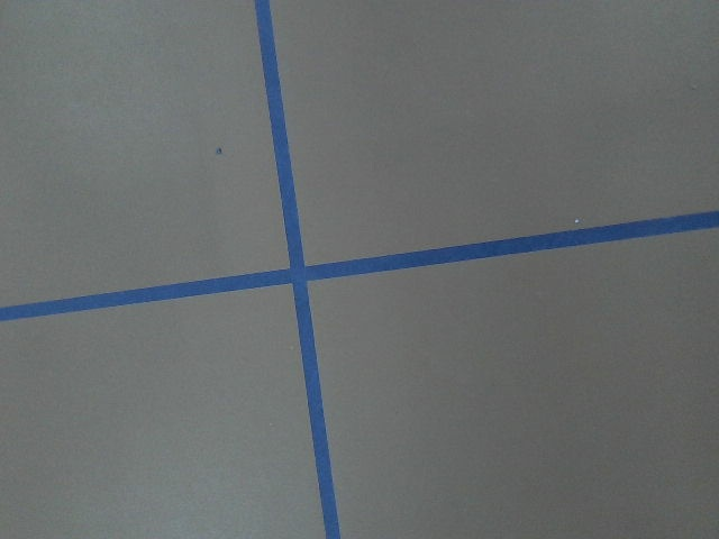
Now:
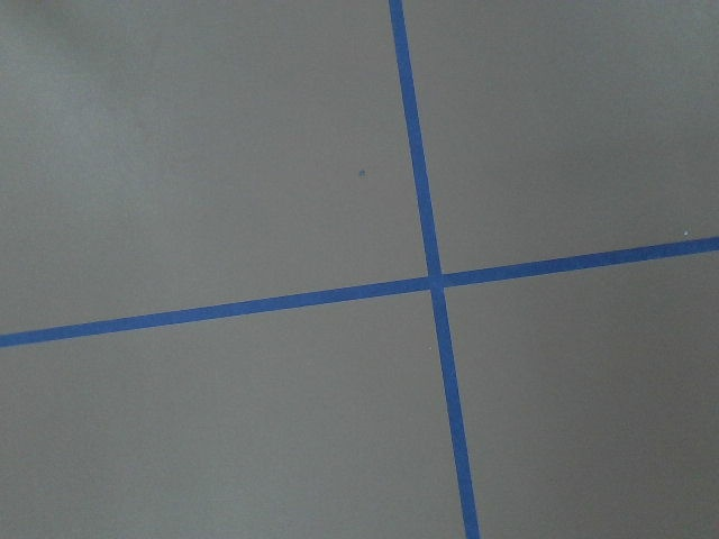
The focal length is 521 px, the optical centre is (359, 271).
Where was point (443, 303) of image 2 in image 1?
[306, 298]
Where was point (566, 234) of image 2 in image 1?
[441, 221]
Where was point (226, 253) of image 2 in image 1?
[78, 239]
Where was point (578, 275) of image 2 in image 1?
[452, 268]
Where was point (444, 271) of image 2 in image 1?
[307, 262]
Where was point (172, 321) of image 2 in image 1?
[27, 312]
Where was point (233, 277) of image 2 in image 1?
[86, 266]
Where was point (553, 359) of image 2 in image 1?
[423, 361]
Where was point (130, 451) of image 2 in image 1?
out of view
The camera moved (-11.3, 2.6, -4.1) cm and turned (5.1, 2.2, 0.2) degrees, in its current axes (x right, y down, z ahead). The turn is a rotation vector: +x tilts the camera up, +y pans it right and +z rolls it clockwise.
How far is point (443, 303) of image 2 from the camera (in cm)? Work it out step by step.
Match in image 1: (306, 298)
Lens distortion: small
Corrected for the turn = (306, 298) rotated by (-5.1, -2.2, -0.2) degrees = (285, 345)
Disparity in x = 285 - 443 = -158 px
Pixels from centre = 285 - 359 = -74 px
Depth = (focal length · move right - pixels from centre · move ahead) / disparity = (521 · (-11.3) - (-74) · (-4.1)) / (-158) = (-5887.3 - 303.4) / (-158) = -6190.7 / (-158) = 39.2 cm
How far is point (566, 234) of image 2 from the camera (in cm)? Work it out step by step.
Match in image 1: (441, 221)
Lens distortion: small
Corrected for the turn = (441, 221) rotated by (-5.1, -2.2, -0.2) degrees = (420, 267)
Disparity in x = 420 - 566 = -146 px
Pixels from centre = 420 - 359 = 61 px
Depth = (focal length · move right - pixels from centre · move ahead) / disparity = (521 · (-11.3) - 61 · (-4.1)) / (-146) = (-5887.3 - (-250.1)) / (-146) = -5637.2 / (-146) = 38.6 cm
